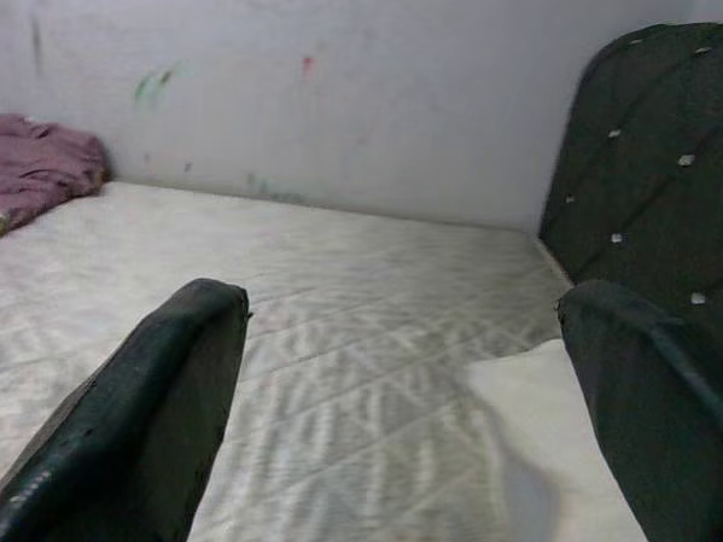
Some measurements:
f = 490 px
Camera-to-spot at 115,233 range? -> 110.4 centimeters
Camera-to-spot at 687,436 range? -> 6.7 centimeters
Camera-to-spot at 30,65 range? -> 132.5 centimeters
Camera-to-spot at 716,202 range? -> 68.4 centimeters
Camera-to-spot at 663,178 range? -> 81.1 centimeters
